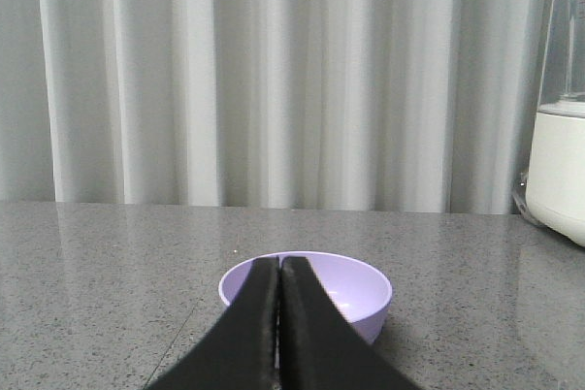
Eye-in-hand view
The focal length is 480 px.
i need the depth for the lavender bowl at (358, 288)
(in centimetres) Return JSON.
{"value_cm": 40.6}
Checking alignment with the lavender bowl at (358, 288): does the arm go left or right? Return JSON.
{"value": "right"}
